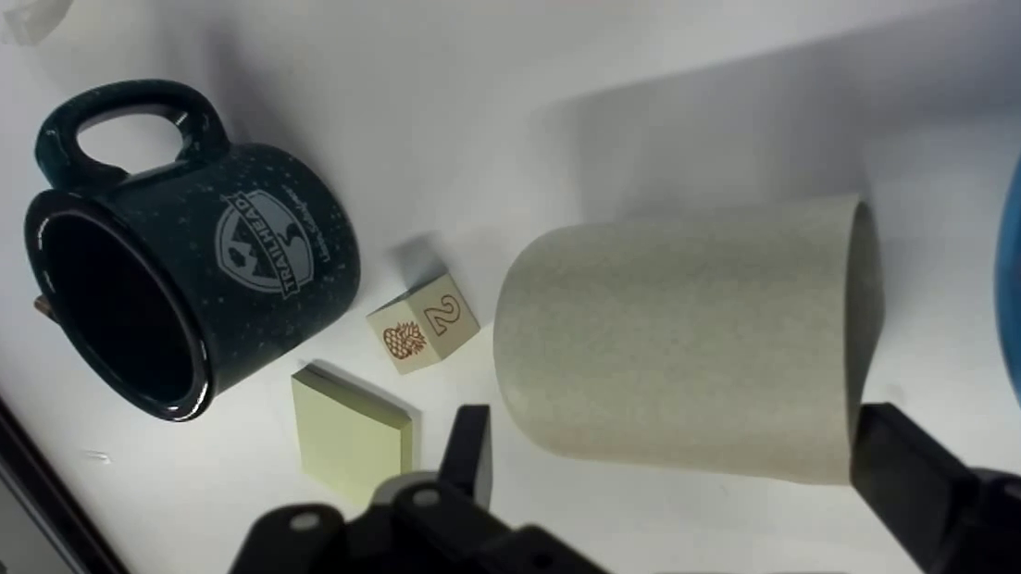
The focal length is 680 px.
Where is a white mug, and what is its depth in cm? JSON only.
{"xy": [683, 343], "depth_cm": 16.8}
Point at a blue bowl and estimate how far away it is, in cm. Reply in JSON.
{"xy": [1017, 286], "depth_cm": 14.1}
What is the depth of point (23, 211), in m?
0.47
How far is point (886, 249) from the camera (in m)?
0.21
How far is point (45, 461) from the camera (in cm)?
69.4
